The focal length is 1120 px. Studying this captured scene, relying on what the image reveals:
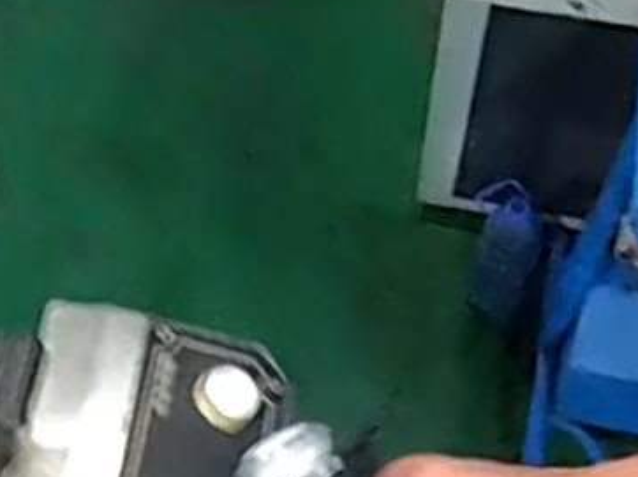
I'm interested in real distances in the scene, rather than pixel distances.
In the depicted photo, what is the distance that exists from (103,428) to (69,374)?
0.138 feet

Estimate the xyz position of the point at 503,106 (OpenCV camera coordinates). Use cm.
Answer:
(23.4, -16.8, 141.7)

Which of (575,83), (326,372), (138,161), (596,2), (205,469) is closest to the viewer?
(205,469)

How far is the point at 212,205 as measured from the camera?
1749 millimetres

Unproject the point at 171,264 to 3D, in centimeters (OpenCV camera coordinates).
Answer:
(-20.3, 3.7, 157.2)

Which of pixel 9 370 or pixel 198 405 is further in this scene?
pixel 198 405

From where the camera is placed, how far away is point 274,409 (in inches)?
26.93

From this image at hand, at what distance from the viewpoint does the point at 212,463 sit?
0.670 meters

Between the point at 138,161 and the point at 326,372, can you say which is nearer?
the point at 326,372

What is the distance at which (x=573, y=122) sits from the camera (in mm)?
1355

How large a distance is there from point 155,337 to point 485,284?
94.9 cm

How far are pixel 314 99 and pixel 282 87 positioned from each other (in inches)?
2.48

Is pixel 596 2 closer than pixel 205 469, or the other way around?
pixel 205 469

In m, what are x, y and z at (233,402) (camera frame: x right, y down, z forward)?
(-0.050, 0.098, 0.672)

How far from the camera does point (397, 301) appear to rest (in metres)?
1.552

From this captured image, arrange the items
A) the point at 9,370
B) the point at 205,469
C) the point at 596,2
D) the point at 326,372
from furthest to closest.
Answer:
1. the point at 326,372
2. the point at 596,2
3. the point at 205,469
4. the point at 9,370

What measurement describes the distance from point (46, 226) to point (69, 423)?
3.378 ft

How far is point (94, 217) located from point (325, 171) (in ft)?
1.230

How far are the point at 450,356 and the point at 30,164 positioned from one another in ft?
2.250

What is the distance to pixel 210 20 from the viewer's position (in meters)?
2.023

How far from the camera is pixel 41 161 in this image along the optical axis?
1690mm

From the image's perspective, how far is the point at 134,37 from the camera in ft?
6.518

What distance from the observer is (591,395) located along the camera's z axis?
4.531 ft
